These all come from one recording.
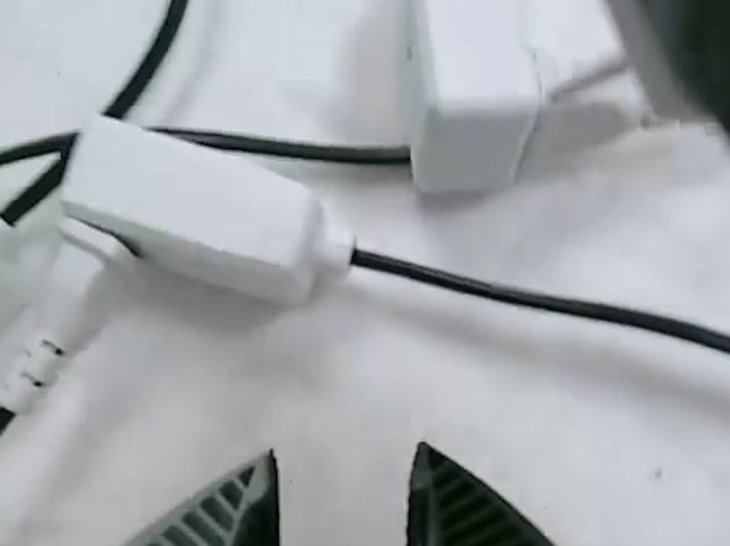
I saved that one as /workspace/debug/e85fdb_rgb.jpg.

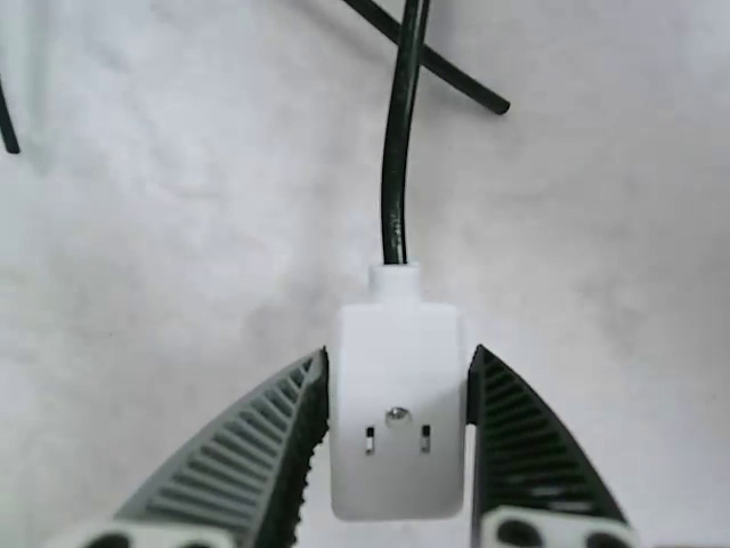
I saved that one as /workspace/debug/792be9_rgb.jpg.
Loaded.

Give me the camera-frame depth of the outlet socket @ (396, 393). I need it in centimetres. 11.3 cm
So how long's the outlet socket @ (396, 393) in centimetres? 5.5 cm
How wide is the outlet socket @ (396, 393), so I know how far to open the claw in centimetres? 3.0 cm
